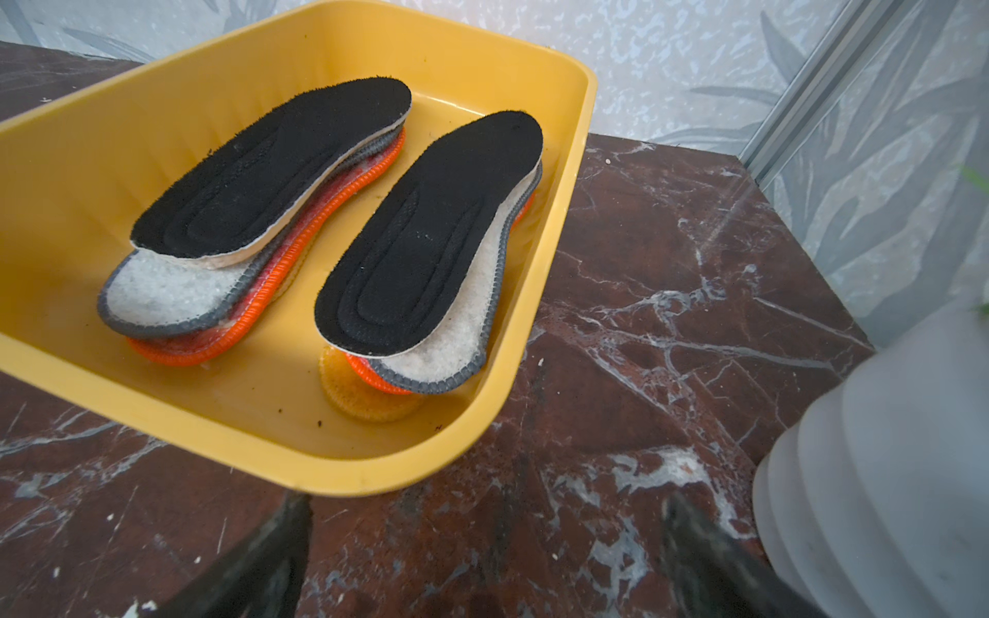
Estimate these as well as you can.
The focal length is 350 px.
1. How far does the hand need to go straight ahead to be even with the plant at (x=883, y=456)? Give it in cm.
1.7 cm
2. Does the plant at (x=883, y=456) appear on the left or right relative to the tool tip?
right
